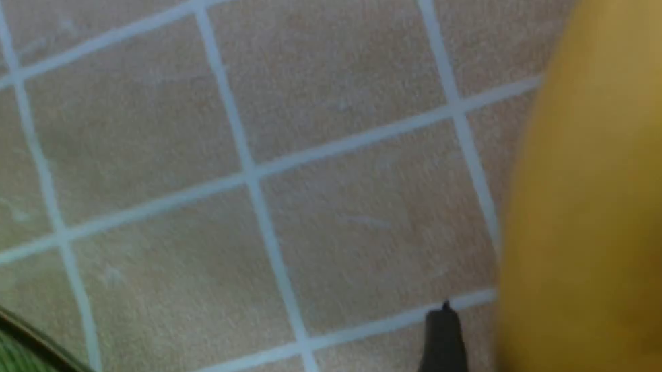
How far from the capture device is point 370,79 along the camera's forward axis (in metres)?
0.145

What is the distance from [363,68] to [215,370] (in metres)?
0.080

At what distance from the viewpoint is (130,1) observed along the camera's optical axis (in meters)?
0.158

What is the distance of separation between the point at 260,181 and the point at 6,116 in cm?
6.8

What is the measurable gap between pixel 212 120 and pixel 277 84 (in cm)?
1.9

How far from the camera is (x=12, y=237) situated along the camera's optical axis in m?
0.158

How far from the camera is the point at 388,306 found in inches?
5.57

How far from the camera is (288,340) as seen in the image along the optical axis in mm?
144

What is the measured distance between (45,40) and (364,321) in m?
0.106

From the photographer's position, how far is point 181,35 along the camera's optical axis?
155mm

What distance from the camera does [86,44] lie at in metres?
0.156

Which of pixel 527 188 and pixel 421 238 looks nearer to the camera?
pixel 527 188

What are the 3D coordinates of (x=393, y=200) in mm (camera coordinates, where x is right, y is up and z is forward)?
(15, -3, 143)

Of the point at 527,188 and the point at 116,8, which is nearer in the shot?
the point at 527,188

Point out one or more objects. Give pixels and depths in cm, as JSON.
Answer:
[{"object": "banana", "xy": [617, 225], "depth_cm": 10.5}]

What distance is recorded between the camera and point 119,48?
158 millimetres

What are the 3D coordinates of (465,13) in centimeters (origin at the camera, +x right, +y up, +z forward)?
(3.1, 4.0, 14.2)
